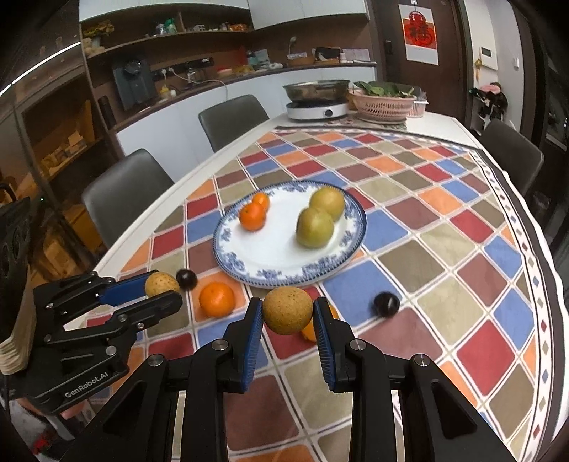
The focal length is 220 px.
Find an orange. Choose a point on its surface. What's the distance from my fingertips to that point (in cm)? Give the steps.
Where the fingertips would meet: pixel (289, 305), depth ≈ 12.9 cm
Orange: pixel (216, 297), depth ≈ 21.4 cm
Forward = object depth − fingertip depth = 21.4 − 12.9 = 8.5 cm
Right of the fingertips ≈ -7.5 cm
Down from the fingertips ≈ 1.8 cm
Distance = √(forward² + right² + down²) = √(8.5² + (-7.5)² + 1.8²) = 11.5 cm
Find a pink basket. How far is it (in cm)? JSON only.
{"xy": [376, 108], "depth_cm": 56.1}
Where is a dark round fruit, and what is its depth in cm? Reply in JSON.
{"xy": [386, 302], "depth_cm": 18.5}
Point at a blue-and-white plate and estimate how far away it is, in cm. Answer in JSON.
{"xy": [267, 257], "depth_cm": 27.8}
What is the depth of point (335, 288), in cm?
23.3
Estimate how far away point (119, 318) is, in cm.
9.6
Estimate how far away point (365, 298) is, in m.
0.216
